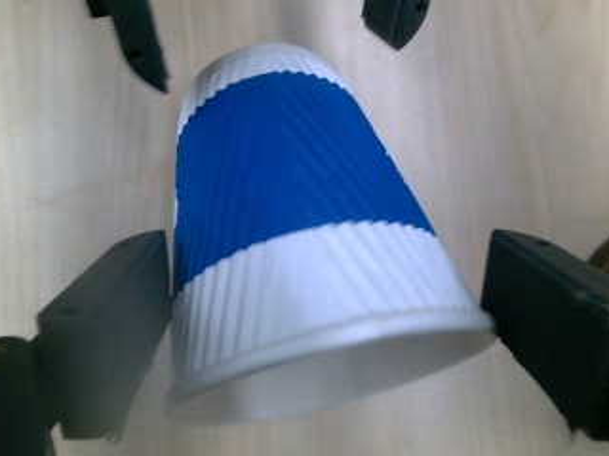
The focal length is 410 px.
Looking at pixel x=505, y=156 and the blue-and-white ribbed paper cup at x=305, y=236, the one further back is pixel x=505, y=156.
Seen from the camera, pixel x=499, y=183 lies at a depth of 17.6 centimeters.
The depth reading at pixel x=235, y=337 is 7.4 centimeters.
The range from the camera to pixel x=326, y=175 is 9.0 centimeters.
